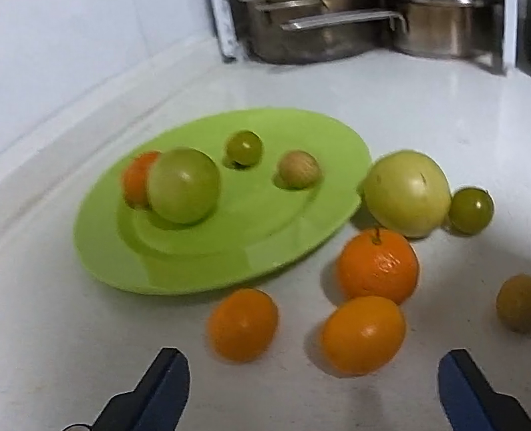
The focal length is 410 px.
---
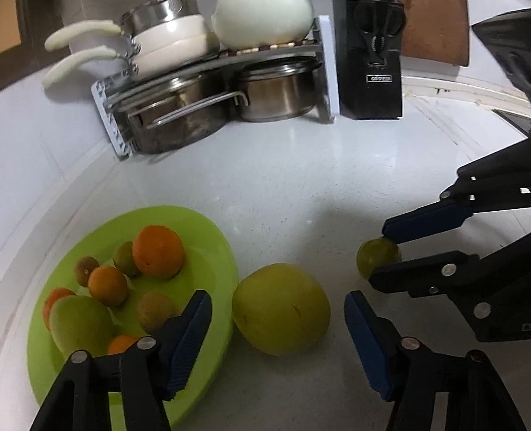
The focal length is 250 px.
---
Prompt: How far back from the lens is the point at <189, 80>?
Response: Depth: 33.2 cm.

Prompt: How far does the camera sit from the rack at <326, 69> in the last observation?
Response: Around 29.4 cm.

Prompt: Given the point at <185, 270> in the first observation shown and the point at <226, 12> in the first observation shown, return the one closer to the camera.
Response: The point at <185, 270> in the first observation shown sits closer.

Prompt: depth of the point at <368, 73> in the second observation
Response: Close to 31.4 cm.

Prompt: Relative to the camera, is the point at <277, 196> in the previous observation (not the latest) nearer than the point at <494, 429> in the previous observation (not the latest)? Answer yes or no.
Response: no

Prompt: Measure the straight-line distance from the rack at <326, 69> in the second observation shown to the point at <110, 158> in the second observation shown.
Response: Roughly 40.4 cm in a straight line.

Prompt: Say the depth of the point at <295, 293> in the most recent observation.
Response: About 10.9 cm from the camera.

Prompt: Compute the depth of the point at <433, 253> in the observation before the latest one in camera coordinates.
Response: 21.7 cm or so.

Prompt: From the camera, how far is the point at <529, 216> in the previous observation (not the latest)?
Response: Its depth is about 22.4 cm.

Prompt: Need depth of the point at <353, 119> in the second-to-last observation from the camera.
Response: About 37.2 cm from the camera.

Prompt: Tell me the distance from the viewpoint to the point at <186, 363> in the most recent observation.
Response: It's roughly 7.4 cm from the lens.

